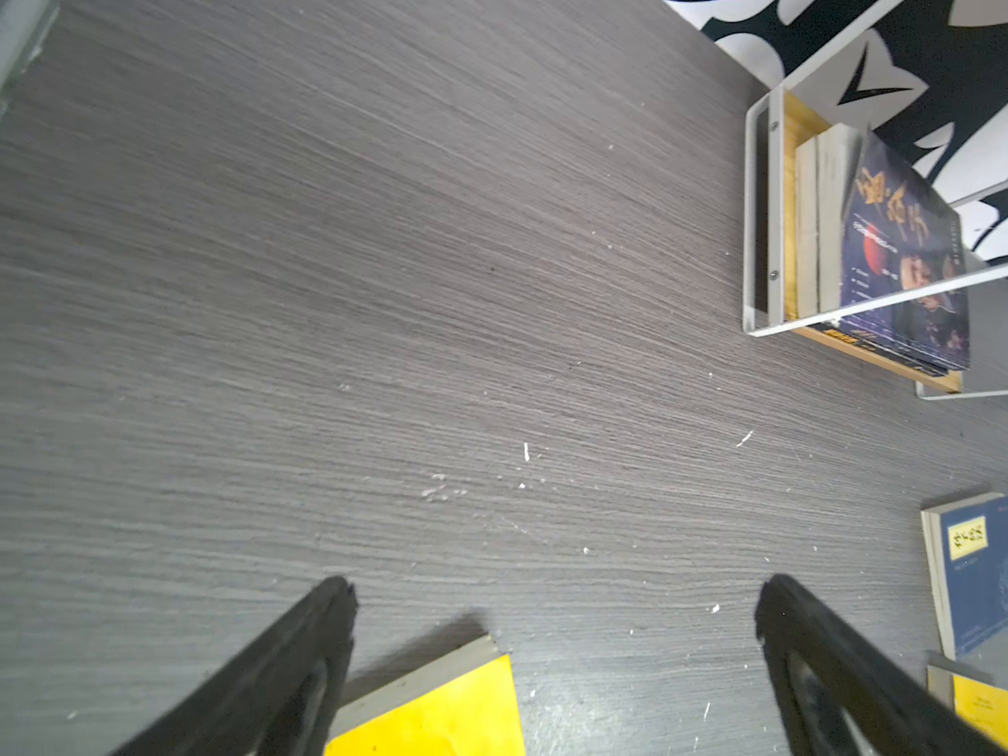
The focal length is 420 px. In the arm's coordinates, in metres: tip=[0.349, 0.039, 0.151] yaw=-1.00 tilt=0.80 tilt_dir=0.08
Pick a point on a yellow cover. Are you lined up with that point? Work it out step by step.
Yellow cover: pixel (460, 720)
Going straight down, the gripper lands at: (429, 526)
Gap right in the image ~ 0.015 m
Gap up in the image ~ -0.076 m
Image right, in the arm's axes = (cos(yaw), sin(yaw)) = (cos(-1.00), sin(-1.00)) = (0.540, -0.841)
Image up, in the arm's axes = (-sin(yaw), cos(yaw)) = (0.841, 0.540)
Move = gap right * image right + gap up * image up = 0.015 * (0.540, -0.841) + (-0.076) * (0.841, 0.540) = (-0.056, -0.054) m
New position = tip + move = (0.349, 0.039) + (-0.056, -0.054) = (0.293, -0.015) m
Distance to move = sqrt((-0.056)**2 + (-0.054)**2) = 0.078 m
Lined up (within 0.02 m)? 0.078 >= 0.02, so no
